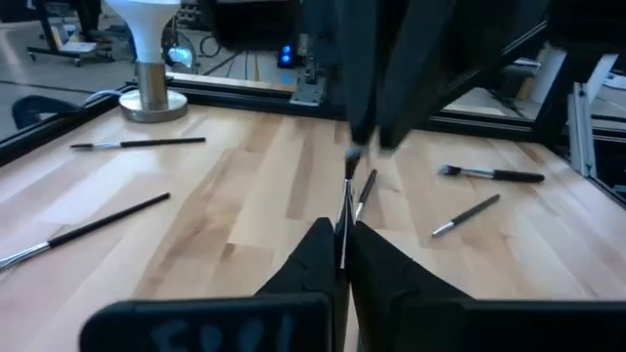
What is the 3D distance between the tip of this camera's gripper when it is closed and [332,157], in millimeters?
326

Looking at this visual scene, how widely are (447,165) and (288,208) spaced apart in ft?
0.750

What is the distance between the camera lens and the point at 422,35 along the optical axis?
0.078m

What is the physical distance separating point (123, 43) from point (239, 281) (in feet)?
14.412

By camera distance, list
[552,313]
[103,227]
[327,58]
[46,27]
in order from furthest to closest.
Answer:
[46,27]
[103,227]
[327,58]
[552,313]

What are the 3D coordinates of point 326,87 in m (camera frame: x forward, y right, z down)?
(0.544, 0.018, -0.157)

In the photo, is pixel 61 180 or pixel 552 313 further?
pixel 61 180

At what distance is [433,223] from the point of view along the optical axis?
32.9 cm

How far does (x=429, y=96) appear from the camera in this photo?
3.46 inches

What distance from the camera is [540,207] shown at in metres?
0.374

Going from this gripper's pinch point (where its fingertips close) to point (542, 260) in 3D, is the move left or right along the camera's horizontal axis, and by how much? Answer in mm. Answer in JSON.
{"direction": "right", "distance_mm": 203}

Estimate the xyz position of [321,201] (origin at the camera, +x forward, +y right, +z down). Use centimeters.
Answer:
(34.2, 0.6, 2.5)

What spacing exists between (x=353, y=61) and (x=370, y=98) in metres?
0.013

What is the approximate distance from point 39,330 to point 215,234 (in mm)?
130

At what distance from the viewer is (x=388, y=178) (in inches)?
15.71

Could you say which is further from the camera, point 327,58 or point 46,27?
point 46,27

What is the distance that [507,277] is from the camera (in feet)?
0.895

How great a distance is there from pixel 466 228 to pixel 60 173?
17.22 inches

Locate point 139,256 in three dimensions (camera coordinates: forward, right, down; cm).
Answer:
(25.5, -14.3, 6.3)

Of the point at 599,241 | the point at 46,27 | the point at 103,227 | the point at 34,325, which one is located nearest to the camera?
the point at 34,325

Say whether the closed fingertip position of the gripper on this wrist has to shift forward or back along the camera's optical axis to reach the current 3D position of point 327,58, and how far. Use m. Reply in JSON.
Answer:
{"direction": "forward", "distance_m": 0.028}

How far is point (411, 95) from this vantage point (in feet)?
0.242

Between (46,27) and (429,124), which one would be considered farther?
(46,27)

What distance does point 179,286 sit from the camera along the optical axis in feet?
0.768

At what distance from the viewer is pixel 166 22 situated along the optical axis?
439mm

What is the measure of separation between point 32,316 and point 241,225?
0.508ft

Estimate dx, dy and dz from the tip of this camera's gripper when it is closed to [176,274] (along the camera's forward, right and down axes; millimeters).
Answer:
(134, -118, 55)
